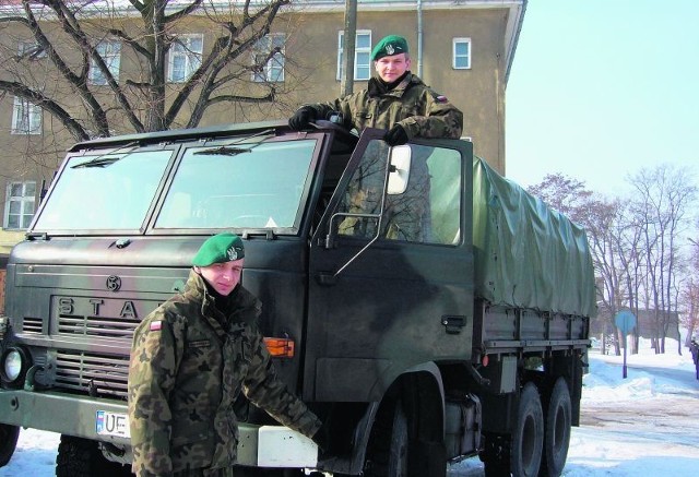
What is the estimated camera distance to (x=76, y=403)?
397cm

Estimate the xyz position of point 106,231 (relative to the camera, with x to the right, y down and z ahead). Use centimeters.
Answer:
(-151, -4, 464)

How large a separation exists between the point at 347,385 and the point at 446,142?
1.71 metres

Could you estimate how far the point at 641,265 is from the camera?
170ft

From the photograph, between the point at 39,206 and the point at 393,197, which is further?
the point at 39,206

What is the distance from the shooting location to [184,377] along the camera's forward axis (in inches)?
120

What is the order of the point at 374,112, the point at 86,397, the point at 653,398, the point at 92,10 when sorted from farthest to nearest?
the point at 653,398, the point at 92,10, the point at 374,112, the point at 86,397

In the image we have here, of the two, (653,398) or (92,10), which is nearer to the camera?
(92,10)

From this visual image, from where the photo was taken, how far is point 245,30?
17047 millimetres

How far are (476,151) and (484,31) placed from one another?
4.09m

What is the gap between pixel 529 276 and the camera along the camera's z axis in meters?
6.33

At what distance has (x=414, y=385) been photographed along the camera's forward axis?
473 cm

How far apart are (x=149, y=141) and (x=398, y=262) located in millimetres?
1970

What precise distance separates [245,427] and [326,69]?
2102 centimetres

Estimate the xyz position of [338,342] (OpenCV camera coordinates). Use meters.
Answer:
(-0.06, 0.57, 4.09)

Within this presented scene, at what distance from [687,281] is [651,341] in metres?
21.8

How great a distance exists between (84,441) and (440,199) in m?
2.88

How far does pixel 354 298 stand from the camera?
4.17 meters

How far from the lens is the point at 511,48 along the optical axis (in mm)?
25500

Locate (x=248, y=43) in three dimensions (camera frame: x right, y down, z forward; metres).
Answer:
(-2.04, -3.94, 15.05)

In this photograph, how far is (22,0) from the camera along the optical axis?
13539 millimetres

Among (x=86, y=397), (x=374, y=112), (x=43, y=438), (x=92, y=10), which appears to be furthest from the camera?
(x=92, y=10)

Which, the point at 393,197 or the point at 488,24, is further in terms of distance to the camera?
the point at 488,24
